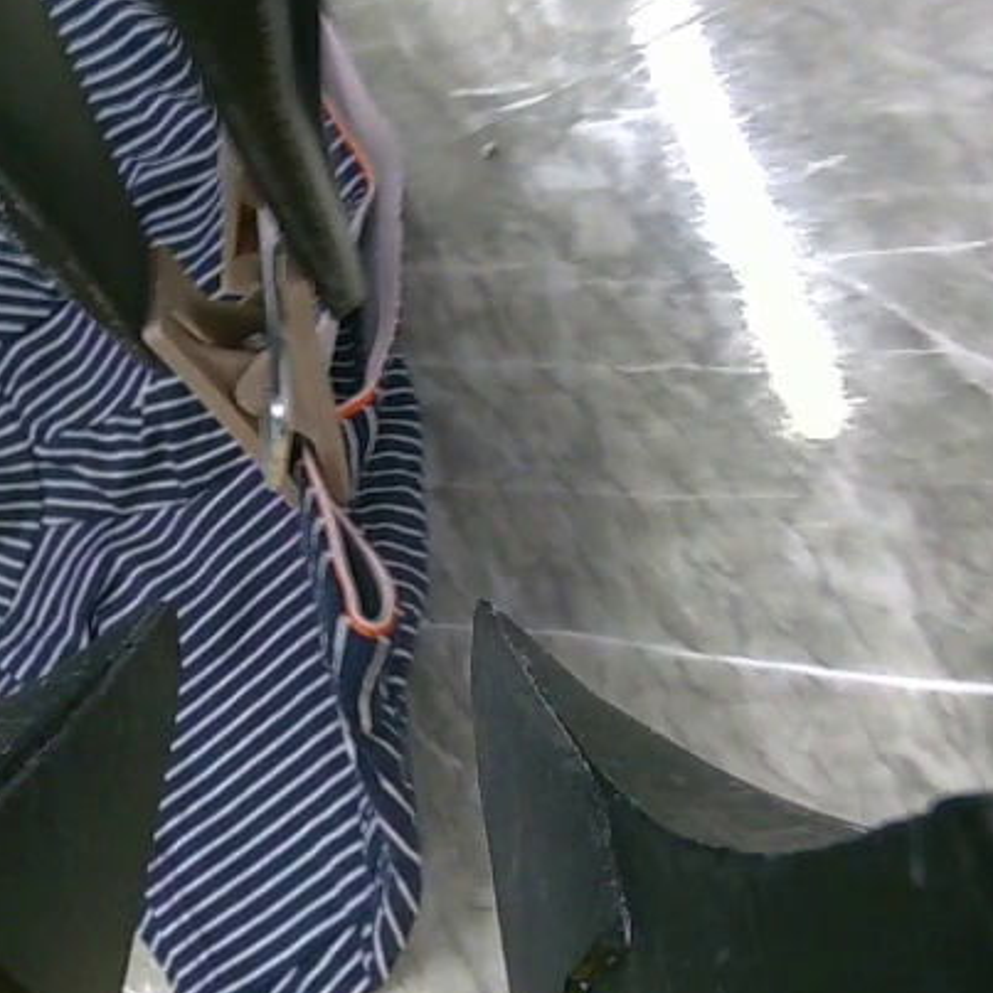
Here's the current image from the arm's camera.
Question: Which way does the orange-trimmed waistband at 378,572 need to move relative to the camera to reach the underwear at 262,715, farther or closer?
Answer: farther

Question: Based on the image, should the gripper go right or left to steer clear of the underwear at 262,715?
Answer: right

Question: Is it true that the orange-trimmed waistband at 378,572 is within 0.8 inches of the gripper's pointing axis? Write 1 for yes and 0 for no.
Answer: 1

